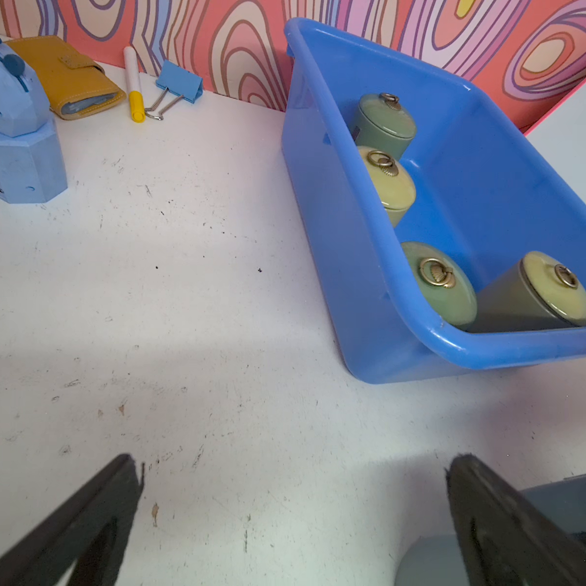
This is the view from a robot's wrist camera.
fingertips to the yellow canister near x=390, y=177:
26.5 centimetres
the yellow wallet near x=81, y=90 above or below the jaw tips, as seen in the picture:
above
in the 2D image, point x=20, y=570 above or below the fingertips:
below
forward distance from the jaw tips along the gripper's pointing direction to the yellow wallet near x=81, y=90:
32.7 centimetres
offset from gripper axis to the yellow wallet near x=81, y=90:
21.9 centimetres to the left; 10.5 centimetres up
